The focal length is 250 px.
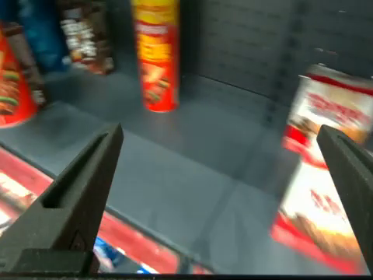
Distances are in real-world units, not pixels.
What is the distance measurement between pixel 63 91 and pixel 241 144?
1.219 ft

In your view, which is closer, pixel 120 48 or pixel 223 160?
pixel 223 160

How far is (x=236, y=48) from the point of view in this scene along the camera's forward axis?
16.34 inches

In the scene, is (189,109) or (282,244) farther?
(189,109)

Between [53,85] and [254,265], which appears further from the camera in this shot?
[53,85]

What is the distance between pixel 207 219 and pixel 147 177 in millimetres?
109

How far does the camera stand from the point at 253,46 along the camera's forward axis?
0.400 metres

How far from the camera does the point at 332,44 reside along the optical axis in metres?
0.339

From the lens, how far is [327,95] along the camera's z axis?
341 millimetres

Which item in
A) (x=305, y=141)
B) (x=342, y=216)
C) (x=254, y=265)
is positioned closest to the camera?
(x=342, y=216)

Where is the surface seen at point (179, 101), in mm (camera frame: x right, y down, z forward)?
(-14, -77, 512)

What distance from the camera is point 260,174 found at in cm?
38.2

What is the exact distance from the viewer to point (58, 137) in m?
0.429

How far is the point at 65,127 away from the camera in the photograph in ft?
1.474

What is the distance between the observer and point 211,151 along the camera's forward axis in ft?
1.361

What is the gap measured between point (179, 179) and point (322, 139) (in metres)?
0.274

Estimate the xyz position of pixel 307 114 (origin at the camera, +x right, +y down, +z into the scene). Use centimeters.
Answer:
(18.3, -3.8, 37.1)

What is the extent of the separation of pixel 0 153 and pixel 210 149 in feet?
1.090

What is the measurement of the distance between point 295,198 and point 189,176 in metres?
0.168

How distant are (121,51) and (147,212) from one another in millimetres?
390

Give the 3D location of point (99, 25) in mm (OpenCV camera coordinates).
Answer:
(-178, -236, 536)

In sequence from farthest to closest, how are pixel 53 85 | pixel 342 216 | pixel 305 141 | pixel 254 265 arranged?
pixel 53 85 > pixel 305 141 > pixel 254 265 > pixel 342 216

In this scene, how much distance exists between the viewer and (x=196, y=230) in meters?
0.318
